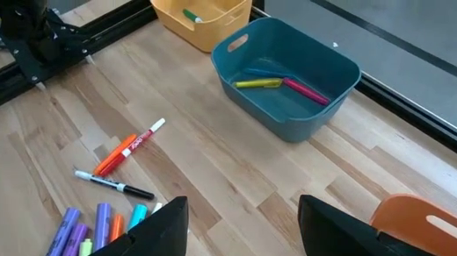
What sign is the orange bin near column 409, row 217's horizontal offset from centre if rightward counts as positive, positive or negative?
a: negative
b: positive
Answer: b
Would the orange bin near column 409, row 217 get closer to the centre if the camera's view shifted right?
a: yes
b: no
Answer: a
